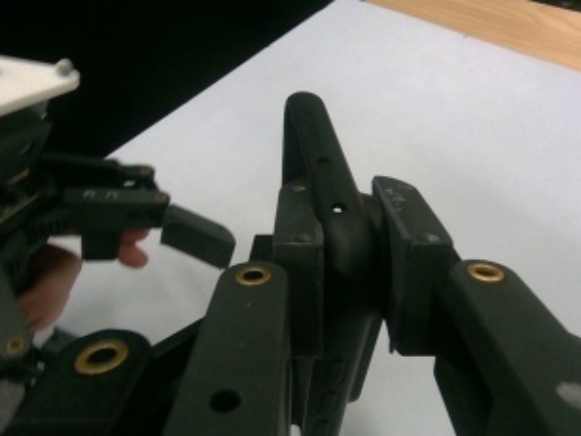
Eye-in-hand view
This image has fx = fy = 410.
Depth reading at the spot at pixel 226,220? Depth: 0.364 m.
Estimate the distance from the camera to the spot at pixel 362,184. Roughly 0.335 m from the viewpoint.
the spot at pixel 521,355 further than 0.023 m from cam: Yes
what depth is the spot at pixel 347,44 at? It's about 0.464 m away.
